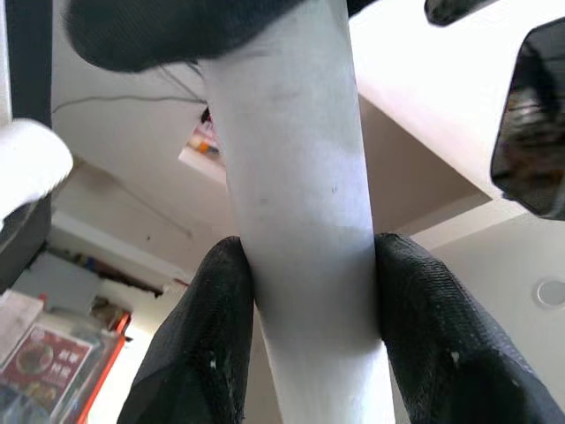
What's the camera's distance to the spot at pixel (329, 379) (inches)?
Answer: 3.5
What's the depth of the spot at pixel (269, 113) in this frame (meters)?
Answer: 0.075
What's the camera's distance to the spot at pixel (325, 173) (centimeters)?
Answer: 7.7
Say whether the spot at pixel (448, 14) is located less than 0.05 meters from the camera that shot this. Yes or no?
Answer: No.
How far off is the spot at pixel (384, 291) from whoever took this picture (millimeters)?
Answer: 87
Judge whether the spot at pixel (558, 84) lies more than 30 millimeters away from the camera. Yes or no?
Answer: Yes.
